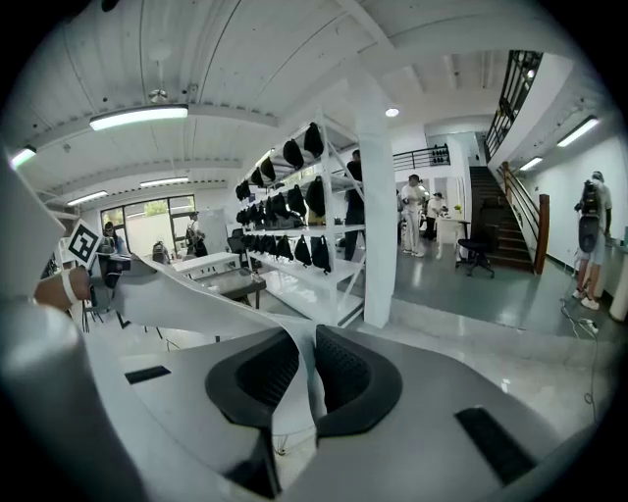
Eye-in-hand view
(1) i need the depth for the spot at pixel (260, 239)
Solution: 75.0 inches
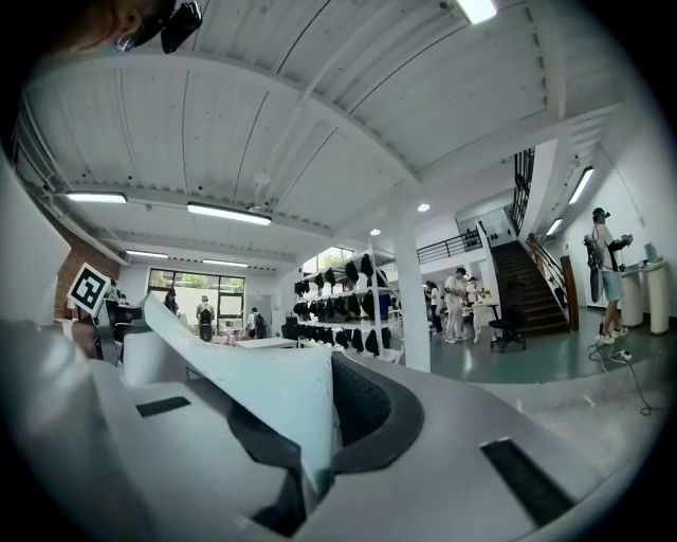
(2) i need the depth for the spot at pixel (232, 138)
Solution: 46.1 inches
